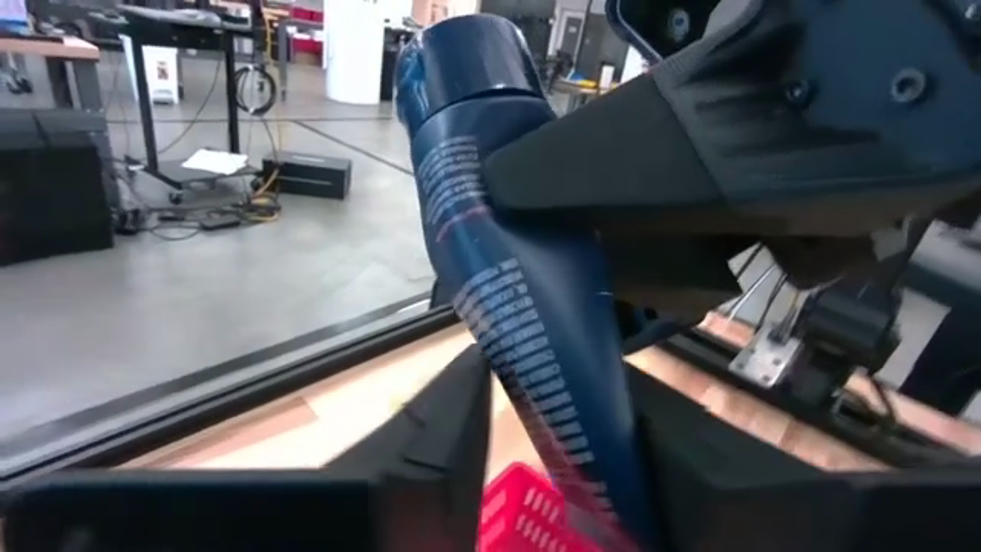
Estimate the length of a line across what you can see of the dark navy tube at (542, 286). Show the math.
True size ~ 2.8 cm
Endpoints: (459, 315), (604, 266)
Size in pixels = sqrt((604 - 459)**2 + (315 - 266)**2) = 153 px
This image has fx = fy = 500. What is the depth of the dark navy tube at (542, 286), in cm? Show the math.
Depth = focal length * true size / size in pixels = 500 * 2.8 / 153 = 9.2 cm
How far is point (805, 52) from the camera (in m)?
0.081
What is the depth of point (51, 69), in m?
2.159
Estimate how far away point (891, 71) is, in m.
0.077
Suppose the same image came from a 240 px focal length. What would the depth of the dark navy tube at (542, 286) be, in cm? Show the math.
Depth = focal length * true size / size in pixels = 240 * 2.8 / 153 = 4.4 cm
